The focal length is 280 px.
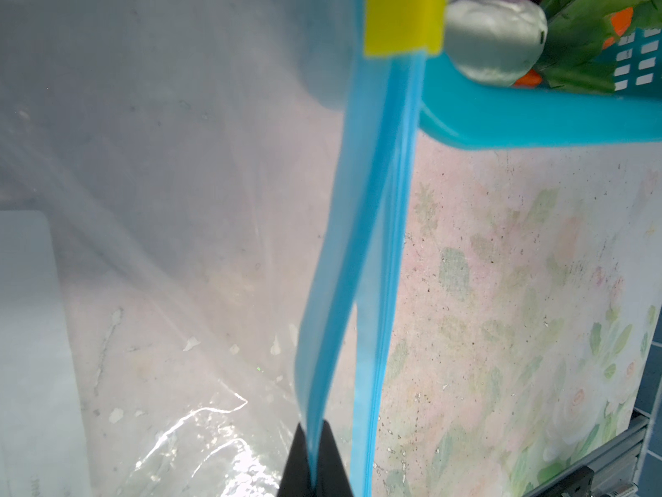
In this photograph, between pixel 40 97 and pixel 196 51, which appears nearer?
pixel 40 97

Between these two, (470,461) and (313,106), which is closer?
(313,106)

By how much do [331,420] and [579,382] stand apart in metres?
0.372

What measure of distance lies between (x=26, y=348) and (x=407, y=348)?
225mm

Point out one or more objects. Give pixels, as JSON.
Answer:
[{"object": "zipper", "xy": [372, 215]}]

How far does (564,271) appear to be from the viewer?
313mm

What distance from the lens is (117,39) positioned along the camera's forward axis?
11.6cm

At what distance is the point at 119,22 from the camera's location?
0.380ft

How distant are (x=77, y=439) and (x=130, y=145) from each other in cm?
13.5

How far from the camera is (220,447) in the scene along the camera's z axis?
156 millimetres

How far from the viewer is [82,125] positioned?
0.113 metres

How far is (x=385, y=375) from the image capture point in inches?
8.32

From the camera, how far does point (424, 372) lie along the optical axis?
0.232 meters

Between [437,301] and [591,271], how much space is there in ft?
0.795

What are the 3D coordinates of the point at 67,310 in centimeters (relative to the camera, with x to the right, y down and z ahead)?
(-11.9, 2.6, 11.5)

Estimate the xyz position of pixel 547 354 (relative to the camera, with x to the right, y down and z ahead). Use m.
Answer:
(0.243, 0.113, 0.324)

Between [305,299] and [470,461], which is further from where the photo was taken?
[470,461]

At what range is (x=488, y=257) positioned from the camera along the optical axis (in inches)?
9.82
